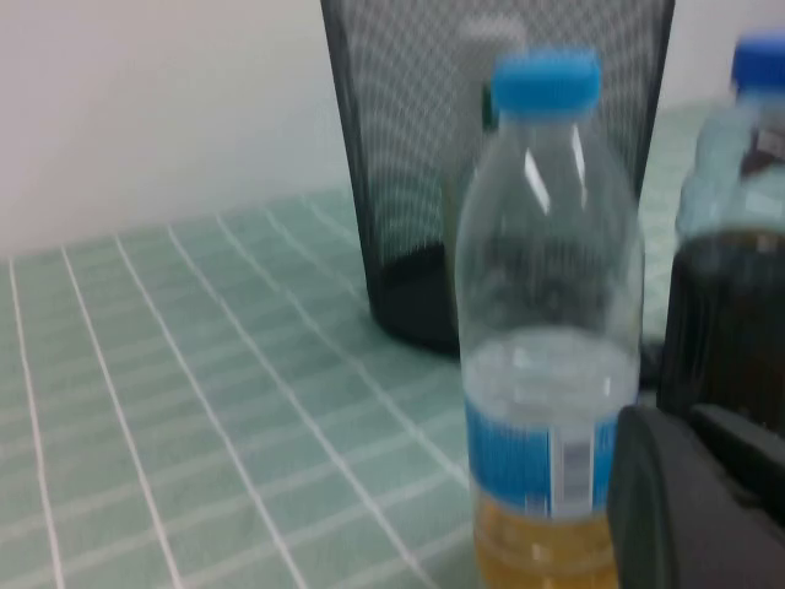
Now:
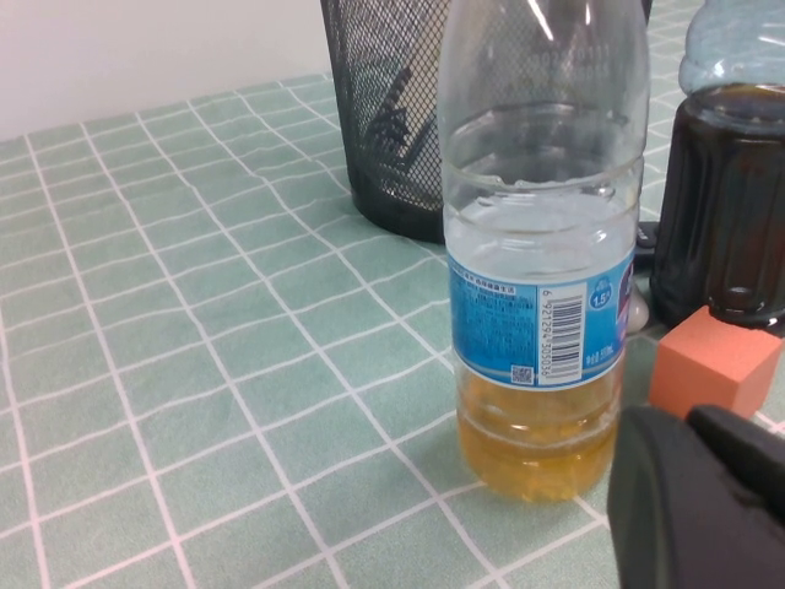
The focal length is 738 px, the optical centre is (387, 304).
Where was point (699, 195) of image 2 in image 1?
[696, 331]
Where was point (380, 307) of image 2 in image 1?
[399, 420]
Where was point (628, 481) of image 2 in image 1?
on the gripper
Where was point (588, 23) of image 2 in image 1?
[585, 203]
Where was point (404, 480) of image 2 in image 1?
out of view
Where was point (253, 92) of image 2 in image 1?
[277, 206]
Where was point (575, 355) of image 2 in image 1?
[586, 490]
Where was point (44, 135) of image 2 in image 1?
[81, 243]
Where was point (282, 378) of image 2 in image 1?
[303, 491]
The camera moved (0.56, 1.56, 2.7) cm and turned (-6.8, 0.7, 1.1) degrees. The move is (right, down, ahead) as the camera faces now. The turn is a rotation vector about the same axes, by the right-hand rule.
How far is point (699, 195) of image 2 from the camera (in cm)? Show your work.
Same point in image 1: (696, 331)
Lens distortion: small
With the camera's turn undone = (696, 331) rotated by (6.8, -0.7, -1.1) degrees = (686, 237)
Shift in y = 237 - 195 = 42 px
Pixels from centre = 237 - 304 = -67 px
Depth = (focal length * move down - pixels from centre * move ahead) / shift = (738 * 1.56 - (-67) * 2.7) / 42 = (1151.28 - (-180.9)) / 42 = 1332.18 / 42 = 31.7 cm
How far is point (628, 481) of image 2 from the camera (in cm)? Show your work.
Same point in image 1: it moves with the camera, so can't triangulate
Depth ≈ 9.8 cm
